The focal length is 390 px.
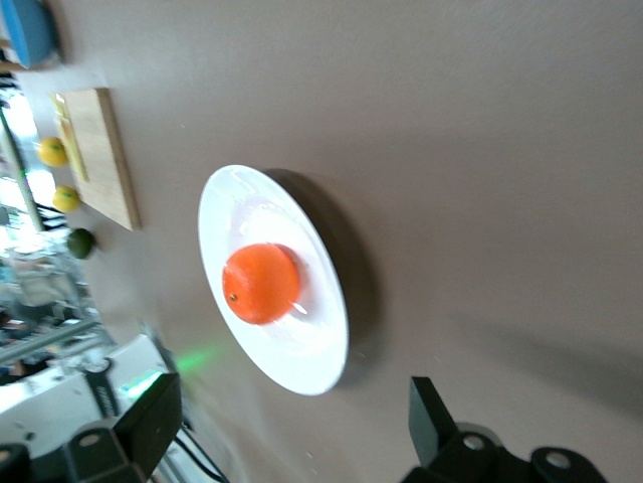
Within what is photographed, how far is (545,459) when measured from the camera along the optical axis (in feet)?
0.315

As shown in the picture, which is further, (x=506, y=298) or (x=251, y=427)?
(x=251, y=427)

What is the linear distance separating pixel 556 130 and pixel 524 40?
44 millimetres

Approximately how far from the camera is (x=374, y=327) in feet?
1.041

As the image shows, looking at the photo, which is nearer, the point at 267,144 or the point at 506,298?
the point at 506,298

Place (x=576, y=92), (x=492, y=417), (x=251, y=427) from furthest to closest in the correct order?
1. (x=251, y=427)
2. (x=492, y=417)
3. (x=576, y=92)

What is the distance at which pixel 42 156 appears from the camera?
0.867 m

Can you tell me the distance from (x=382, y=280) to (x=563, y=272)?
12.5cm

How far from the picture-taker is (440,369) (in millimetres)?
278

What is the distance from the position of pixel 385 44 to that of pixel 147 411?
0.224 meters

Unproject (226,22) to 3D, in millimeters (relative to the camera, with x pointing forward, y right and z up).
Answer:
(335, -85, 191)

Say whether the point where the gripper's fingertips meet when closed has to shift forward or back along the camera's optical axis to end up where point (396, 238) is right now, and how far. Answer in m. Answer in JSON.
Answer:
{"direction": "forward", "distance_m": 0.108}

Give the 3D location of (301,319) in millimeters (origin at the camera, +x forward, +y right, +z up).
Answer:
(379, -22, -74)

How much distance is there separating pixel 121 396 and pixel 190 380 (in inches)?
6.41

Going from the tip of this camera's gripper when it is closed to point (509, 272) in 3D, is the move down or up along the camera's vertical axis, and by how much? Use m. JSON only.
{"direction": "up", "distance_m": 0.043}

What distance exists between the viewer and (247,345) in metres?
0.429

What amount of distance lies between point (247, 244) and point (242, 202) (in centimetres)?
5.0

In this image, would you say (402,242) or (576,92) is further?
(402,242)

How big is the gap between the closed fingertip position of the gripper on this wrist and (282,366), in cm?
24.0

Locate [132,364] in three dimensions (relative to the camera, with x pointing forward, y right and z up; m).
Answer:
(0.818, -0.407, -0.257)

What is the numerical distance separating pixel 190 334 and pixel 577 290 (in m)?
0.608

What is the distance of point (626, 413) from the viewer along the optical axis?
196 mm

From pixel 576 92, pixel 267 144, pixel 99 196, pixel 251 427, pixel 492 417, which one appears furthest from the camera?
pixel 99 196

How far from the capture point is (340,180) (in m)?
0.294

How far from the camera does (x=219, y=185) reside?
14.13 inches

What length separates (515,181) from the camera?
201 millimetres

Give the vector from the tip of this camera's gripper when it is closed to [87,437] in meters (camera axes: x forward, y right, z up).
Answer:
(-0.060, -0.053, 0.007)
